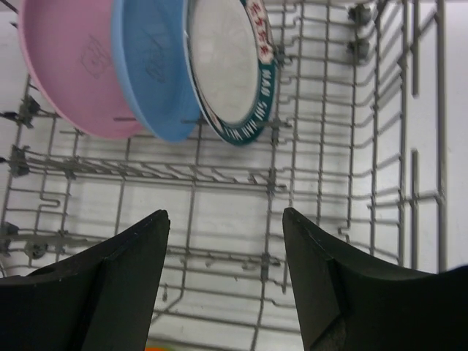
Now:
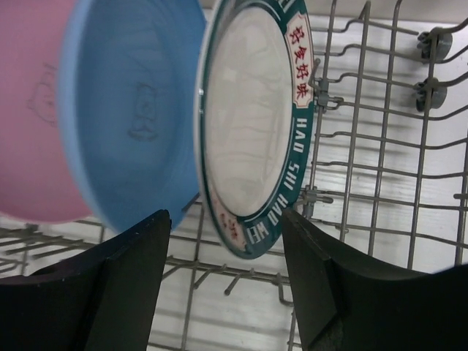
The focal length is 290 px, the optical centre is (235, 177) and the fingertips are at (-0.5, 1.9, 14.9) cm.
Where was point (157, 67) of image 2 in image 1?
[161, 31]
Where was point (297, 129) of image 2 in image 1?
[264, 78]
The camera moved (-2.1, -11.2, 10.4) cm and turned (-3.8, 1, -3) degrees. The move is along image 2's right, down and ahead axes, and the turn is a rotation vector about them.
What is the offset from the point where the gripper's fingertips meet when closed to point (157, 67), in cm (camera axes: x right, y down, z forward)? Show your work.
Match in image 1: (161, 31)
Lens distortion: small
With the camera's turn undone = (161, 31) rotated by (3.8, -1, 3) degrees = (161, 1)
Shift in y = 1 − 67 = -66 px
Pixels from centre = 1 − 177 = -176 px
Depth = (focal length × move down − pixels from centre × move ahead) ÷ shift = (290 × (-11.2) − (-176) × 10.4) ÷ (-66) = (-3248 − (-1830.4)) ÷ (-66) = -1417.6 ÷ (-66) = 21.5 cm
Right of the camera = (x − centre x) × depth ÷ focal length = (157 − 235) × 21.5 ÷ 290 = -5.8 cm
Down from the camera = (y − centre y) × depth ÷ focal length = (67 − 177) × 21.5 ÷ 290 = -8.2 cm
From the fingertips = (right, down, depth) − fingertips = (-5.8, -8.2, 21.5) − (-0.5, 1.9, 14.9) = (-5.3, -10.1, 6.6) cm
Would closing now pinch that exact spot? no
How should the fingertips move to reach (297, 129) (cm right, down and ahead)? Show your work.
Match in image 1: (264, 78)
Lens distortion: small
With the camera's turn undone = (264, 78) rotated by (3.8, -1, 3) degrees = (265, 58)
Shift in y = 58 − 129 = -71 px
Pixels from centre = 58 − 177 = -119 px
Depth = (focal length × move down − pixels from centre × move ahead) ÷ shift = (290 × (-11.2) − (-119) × 10.4) ÷ (-71) = (-3248 − (-1237.6)) ÷ (-71) = -2010.4 ÷ (-71) = 28.3 cm
Right of the camera = (x − centre x) × depth ÷ focal length = (297 − 235) × 28.3 ÷ 290 = 6.1 cm
Down from the camera = (y − centre y) × depth ÷ focal length = (129 − 177) × 28.3 ÷ 290 = -4.7 cm
From the fingertips = (right, down, depth) − fingertips = (6.1, -4.7, 28.3) − (-0.5, 1.9, 14.9) = (6.6, -6.6, 13.4) cm
Would closing now pinch that exact spot? no
